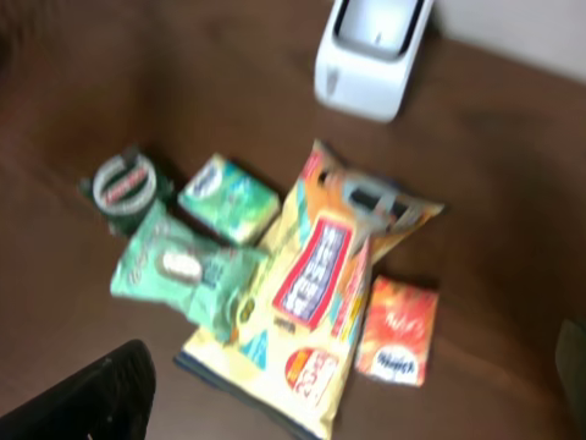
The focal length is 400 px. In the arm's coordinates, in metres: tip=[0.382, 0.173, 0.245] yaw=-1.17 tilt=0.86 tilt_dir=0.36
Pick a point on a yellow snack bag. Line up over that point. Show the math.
Yellow snack bag: pixel (282, 366)
Spot straight below the gripper: (329, 388)
Gap right in the image ≈ -0.035 m
Gap up in the image ≈ 0.015 m
Image right, in the arm's axes = (cos(yaw), sin(yaw)) = (cos(-1.17), sin(-1.17)) = (0.390, -0.921)
Image up, in the arm's axes = (-sin(yaw), cos(yaw)) = (0.921, 0.390)
Move = gap right × image right + gap up × image up = -0.035 × (0.390, -0.921) + 0.015 × (0.921, 0.390) = (0.000, 0.038) m
Goal = tip + move = (0.382, 0.173) + (0.000, 0.038) = (0.382, 0.211) m
Length of the move = √(0.000² + 0.038²) = 0.038 m
Already lined up (within 0.02 m)? 0.038 ≥ 0.02, so no
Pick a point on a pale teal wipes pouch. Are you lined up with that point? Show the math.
Pale teal wipes pouch: pixel (188, 274)
Spot straight below the gripper: (329, 388)
Gap right in the image ≈ -0.113 m
Gap up in the image ≈ 0.080 m
Image right, in the arm's axes = (cos(yaw), sin(yaw)) = (cos(-1.17), sin(-1.17)) = (0.390, -0.921)
Image up, in the arm's axes = (-sin(yaw), cos(yaw)) = (0.921, 0.390)
Move = gap right × image right + gap up × image up = -0.113 × (0.390, -0.921) + 0.080 × (0.921, 0.390) = (0.030, 0.135) m
Goal = tip + move = (0.382, 0.173) + (0.030, 0.135) = (0.412, 0.308) m
Length of the move = √(0.030² + 0.135²) = 0.138 m
Lined up (within 0.02 m)? 0.138 ≥ 0.02, so no
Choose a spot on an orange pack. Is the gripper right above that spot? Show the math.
Orange pack: pixel (393, 347)
Spot straight below the gripper: (329, 388)
Gap right in the image ≈ 0.050 m
Gap up in the image ≈ 0.030 m
Image right, in the arm's axes = (cos(yaw), sin(yaw)) = (cos(-1.17), sin(-1.17)) = (0.390, -0.921)
Image up, in the arm's axes = (-sin(yaw), cos(yaw)) = (0.921, 0.390)
Move = gap right × image right + gap up × image up = 0.050 × (0.390, -0.921) + 0.030 × (0.921, 0.390) = (0.047, -0.034) m
Goal = tip + move = (0.382, 0.173) + (0.047, -0.034) = (0.429, 0.139) m
Length of the move = √(0.047² + (-0.034)²) = 0.058 m
Lined up (within 0.02 m)? 0.058 ≥ 0.02, so no
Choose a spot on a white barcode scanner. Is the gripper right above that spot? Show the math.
White barcode scanner: pixel (375, 28)
Spot straight below the gripper: (329, 388)
Gap right in the image ≈ 0.035 m
Gap up in the image ≈ 0.310 m
Image right, in the arm's axes = (cos(yaw), sin(yaw)) = (cos(-1.17), sin(-1.17)) = (0.390, -0.921)
Image up, in the arm's axes = (-sin(yaw), cos(yaw)) = (0.921, 0.390)
Move = gap right × image right + gap up × image up = 0.035 × (0.390, -0.921) + 0.310 × (0.921, 0.390) = (0.299, 0.089) m
Goal = tip + move = (0.382, 0.173) + (0.299, 0.089) = (0.681, 0.262) m
Length of the move = √(0.299² + 0.089²) = 0.312 m
Lined up (within 0.02 m)? 0.312 ≥ 0.02, so no
